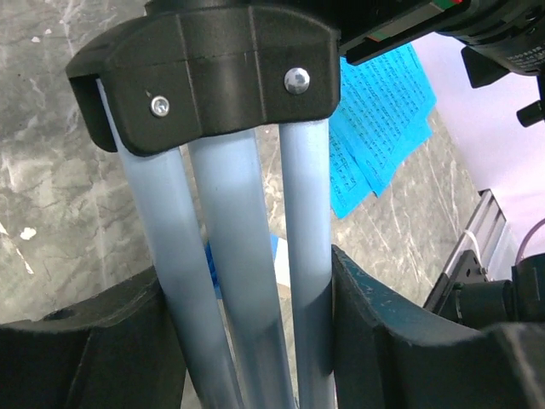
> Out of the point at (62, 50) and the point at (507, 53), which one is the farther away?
Of the two, the point at (62, 50) and the point at (507, 53), the farther is the point at (62, 50).
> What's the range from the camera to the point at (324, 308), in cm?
The distance between the lens and the point at (324, 308) is 11.2 cm.
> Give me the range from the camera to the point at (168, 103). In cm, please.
The camera is separated from the point at (168, 103) by 7.9 cm.
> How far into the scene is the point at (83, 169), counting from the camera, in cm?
The point at (83, 169) sits 22.3 cm from the camera.
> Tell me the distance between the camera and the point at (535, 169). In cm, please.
Along the camera's viewing axis, the point at (535, 169) is 58.6 cm out.
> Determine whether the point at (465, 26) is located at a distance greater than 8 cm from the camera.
yep
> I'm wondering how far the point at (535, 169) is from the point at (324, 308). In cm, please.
The point at (324, 308) and the point at (535, 169) are 63.5 cm apart.
